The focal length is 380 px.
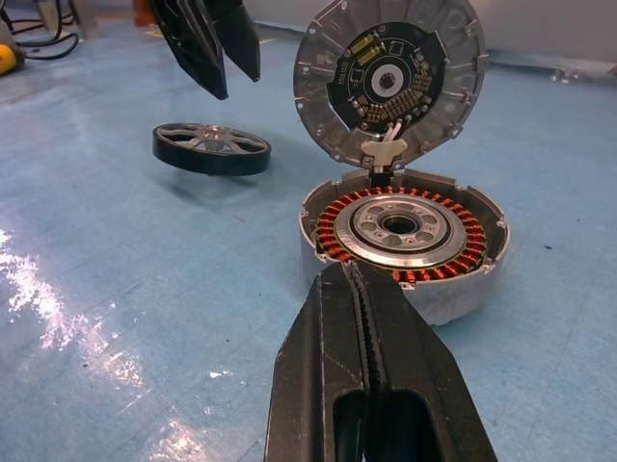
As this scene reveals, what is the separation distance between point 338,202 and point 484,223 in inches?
2.92

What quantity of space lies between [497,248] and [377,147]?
8.1 centimetres

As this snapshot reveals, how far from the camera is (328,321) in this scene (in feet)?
0.23

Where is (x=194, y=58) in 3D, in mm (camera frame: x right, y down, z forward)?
(-63, -100, 218)

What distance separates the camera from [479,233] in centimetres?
18.3

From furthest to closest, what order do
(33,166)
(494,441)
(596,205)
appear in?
(33,166), (596,205), (494,441)

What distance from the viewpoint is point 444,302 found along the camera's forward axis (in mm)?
160

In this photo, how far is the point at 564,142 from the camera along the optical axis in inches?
12.07

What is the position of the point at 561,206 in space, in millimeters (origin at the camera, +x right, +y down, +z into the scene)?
(161, -16, 236)

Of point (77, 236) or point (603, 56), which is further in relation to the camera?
point (603, 56)

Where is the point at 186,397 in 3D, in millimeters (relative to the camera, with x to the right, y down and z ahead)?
(-46, 65, 148)

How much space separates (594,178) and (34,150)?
454 millimetres

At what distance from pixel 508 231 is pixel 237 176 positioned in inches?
7.37

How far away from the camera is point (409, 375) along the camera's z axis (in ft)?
0.20

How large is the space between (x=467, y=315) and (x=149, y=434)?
5.53 inches

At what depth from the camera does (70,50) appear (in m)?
0.67

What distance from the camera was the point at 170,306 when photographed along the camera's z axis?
187mm

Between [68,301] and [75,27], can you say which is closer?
[68,301]

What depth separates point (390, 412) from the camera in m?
0.06

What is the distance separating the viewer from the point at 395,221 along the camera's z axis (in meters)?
0.20

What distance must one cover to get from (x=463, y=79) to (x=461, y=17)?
2.9 cm

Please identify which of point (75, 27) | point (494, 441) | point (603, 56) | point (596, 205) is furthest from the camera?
point (75, 27)

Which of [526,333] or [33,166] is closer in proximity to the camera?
[526,333]
